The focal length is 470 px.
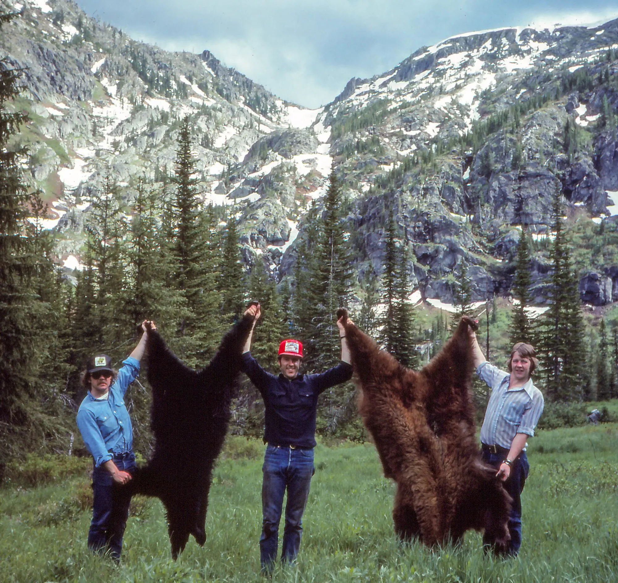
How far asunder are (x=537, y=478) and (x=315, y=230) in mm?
39850

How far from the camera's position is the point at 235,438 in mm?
20422

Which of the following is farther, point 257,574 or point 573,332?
point 573,332

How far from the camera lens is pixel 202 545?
15.1ft

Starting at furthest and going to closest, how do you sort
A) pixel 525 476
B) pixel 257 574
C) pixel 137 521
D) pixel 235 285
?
pixel 235 285 > pixel 137 521 > pixel 525 476 > pixel 257 574

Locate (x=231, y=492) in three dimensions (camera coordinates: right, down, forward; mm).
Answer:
(-1751, 4569, 10562)

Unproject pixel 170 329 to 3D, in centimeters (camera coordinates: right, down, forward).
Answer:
(-446, 123, 1501)

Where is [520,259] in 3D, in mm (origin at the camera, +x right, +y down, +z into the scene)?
(19996, -3009, 43969)

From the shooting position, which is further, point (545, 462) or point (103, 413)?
point (545, 462)

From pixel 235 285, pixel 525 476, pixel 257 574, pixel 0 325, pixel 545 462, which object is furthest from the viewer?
pixel 235 285

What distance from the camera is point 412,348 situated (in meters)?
32.8

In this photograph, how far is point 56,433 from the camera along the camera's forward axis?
11688 mm

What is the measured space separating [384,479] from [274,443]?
7921mm

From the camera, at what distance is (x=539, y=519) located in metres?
6.05

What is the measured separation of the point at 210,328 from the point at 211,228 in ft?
43.5

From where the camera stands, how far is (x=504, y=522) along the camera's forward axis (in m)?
3.89

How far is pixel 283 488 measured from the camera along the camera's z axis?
4.43m

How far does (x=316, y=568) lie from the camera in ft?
12.4

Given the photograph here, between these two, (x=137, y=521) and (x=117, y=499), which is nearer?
(x=117, y=499)

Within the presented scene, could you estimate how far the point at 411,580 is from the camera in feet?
10.8

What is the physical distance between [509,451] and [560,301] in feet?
151

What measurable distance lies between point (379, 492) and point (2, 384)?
8.95 metres

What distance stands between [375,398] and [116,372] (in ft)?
9.15
